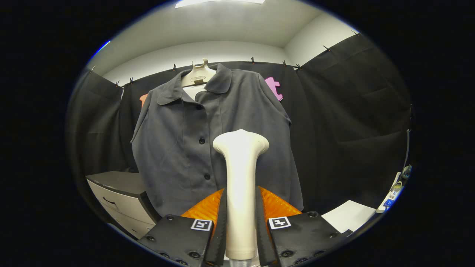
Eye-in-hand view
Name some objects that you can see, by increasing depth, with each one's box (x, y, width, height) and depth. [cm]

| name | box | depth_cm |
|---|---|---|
| dark gray button shirt | [131, 63, 172, 153] | 26.8 |
| beige clothes hanger | [181, 58, 35, 30] | 34.1 |
| black curtain | [119, 62, 197, 145] | 100.2 |
| pink letter | [265, 77, 18, 24] | 101.8 |

